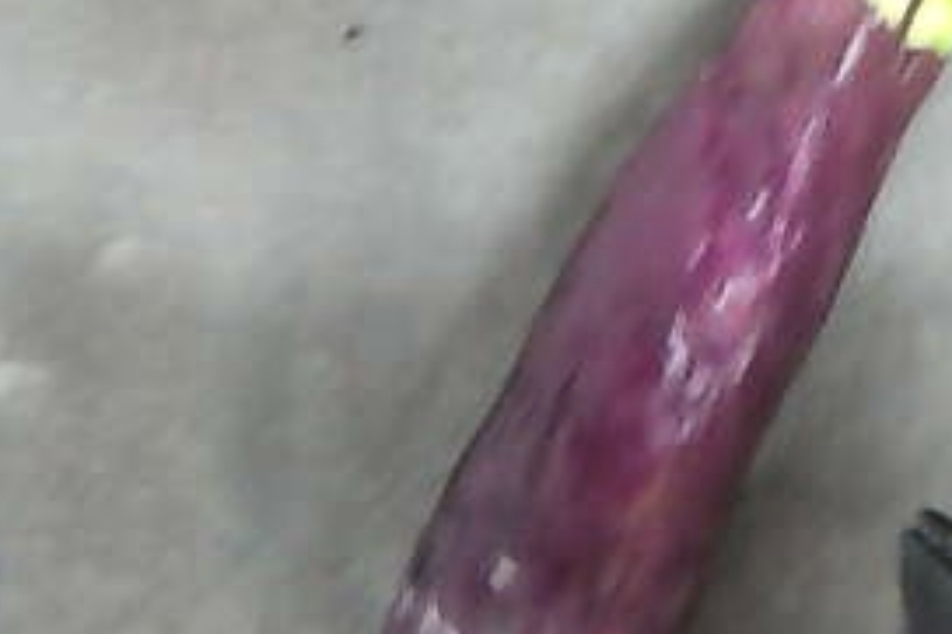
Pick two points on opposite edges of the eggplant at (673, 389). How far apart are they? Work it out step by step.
True span ≈ 3.3 cm
Opposite edges: (533, 329), (764, 429)
Span in pixels = √((764 − 533)² + (429 − 329)²) = 252 px
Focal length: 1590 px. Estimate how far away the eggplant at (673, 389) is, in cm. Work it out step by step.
Distance from the camera = focal length × true span ÷ span in pixels = 1590 × 3.3 ÷ 252 = 20.8 cm
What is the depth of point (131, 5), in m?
0.28
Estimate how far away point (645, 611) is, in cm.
20.4
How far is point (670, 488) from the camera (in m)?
0.20
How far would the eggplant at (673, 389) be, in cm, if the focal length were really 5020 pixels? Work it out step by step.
Distance from the camera = focal length × true span ÷ span in pixels = 5020 × 3.3 ÷ 252 = 65.7 cm
